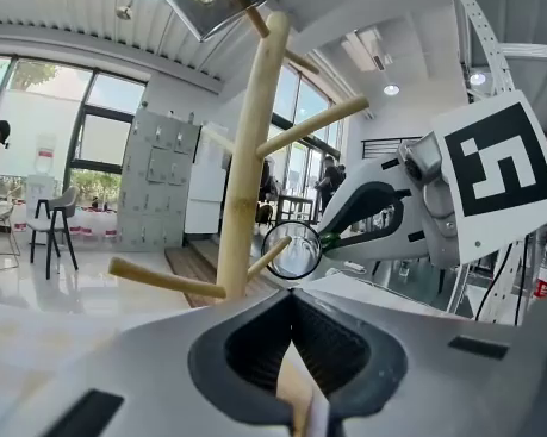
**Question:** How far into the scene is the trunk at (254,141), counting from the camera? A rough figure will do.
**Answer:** 0.1m.

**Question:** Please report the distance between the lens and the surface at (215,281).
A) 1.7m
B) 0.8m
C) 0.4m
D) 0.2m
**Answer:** A) 1.7m

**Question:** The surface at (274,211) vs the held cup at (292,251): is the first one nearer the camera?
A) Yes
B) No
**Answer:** B) No

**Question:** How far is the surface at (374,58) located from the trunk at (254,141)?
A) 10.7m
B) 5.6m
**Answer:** B) 5.6m

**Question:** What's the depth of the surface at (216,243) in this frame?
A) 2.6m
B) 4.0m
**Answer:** A) 2.6m

